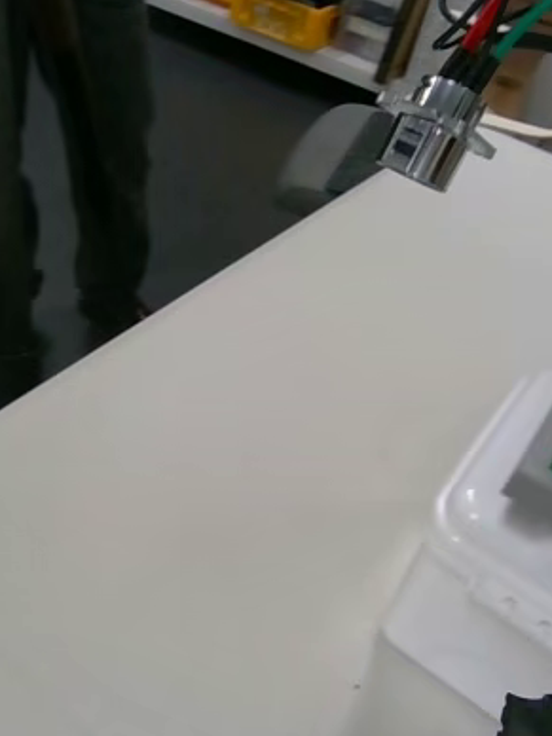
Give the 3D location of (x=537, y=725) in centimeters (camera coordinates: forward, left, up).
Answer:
(10.1, -3.5, -4.8)

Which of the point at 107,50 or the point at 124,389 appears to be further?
the point at 107,50

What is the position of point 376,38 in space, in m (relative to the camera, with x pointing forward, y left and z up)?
(2.734, -0.356, 1.179)

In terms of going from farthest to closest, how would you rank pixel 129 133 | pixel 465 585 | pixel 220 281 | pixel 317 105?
pixel 317 105, pixel 129 133, pixel 220 281, pixel 465 585

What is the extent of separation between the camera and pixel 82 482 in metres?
0.42

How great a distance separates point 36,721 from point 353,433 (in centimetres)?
27.1

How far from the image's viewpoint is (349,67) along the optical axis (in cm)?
273.4

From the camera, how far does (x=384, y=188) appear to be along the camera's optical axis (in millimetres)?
810

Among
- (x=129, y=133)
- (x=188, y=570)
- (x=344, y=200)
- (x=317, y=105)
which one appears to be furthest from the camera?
(x=317, y=105)

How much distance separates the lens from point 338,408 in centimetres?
52.0

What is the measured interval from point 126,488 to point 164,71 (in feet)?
8.91

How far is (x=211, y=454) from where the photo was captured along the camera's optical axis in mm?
461

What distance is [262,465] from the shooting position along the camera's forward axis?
464mm

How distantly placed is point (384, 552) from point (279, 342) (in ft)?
0.63

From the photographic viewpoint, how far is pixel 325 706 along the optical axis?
1.153 feet

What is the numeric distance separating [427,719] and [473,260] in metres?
0.47

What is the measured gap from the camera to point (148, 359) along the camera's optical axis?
1.693 feet

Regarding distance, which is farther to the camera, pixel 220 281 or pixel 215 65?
pixel 215 65

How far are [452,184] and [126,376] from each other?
0.50m

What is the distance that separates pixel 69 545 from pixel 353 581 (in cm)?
15.6

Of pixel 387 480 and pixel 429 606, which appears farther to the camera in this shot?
pixel 387 480

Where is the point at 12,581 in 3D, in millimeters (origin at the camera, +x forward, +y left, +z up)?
(363, 133, -109)

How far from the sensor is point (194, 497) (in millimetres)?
432
